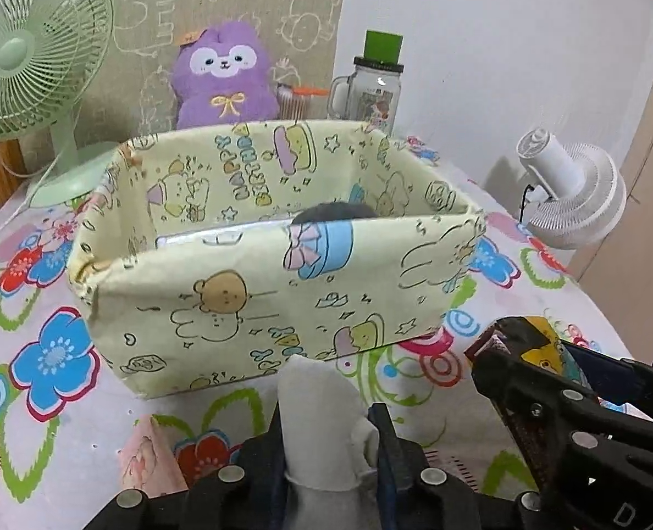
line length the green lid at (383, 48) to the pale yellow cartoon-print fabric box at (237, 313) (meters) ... 0.437
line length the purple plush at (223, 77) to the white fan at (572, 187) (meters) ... 0.696
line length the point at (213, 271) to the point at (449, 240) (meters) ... 0.108
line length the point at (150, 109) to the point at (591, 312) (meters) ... 0.668
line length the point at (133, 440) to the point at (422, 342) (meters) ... 0.187
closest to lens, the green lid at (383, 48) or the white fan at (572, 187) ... green lid
